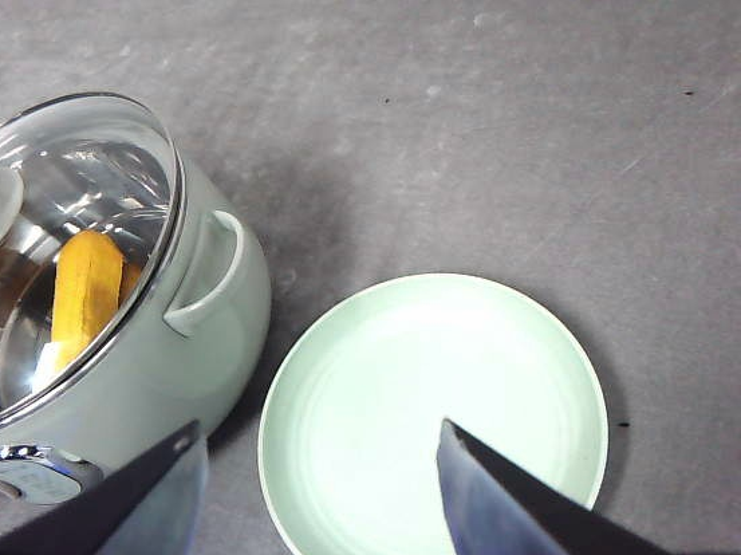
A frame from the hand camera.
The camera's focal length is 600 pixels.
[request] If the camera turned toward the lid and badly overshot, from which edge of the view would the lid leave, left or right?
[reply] Right
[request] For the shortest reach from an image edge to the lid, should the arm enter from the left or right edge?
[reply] Left
